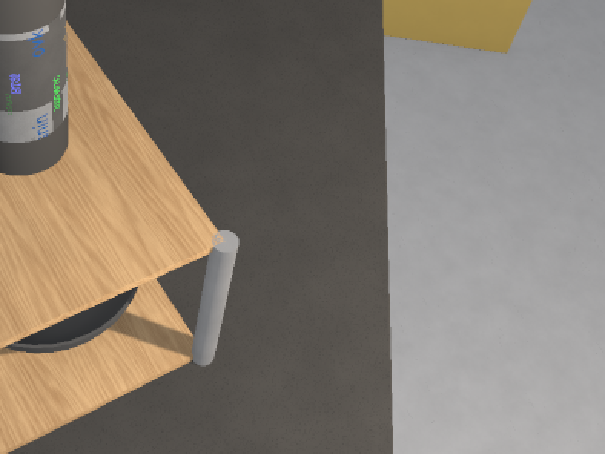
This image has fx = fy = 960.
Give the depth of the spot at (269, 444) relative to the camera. 33 inches
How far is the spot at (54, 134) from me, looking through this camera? 28 inches
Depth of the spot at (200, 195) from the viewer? 39 inches
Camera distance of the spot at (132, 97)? 41 inches
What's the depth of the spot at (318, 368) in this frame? 35 inches
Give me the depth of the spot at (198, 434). 33 inches
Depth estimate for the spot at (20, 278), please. 27 inches
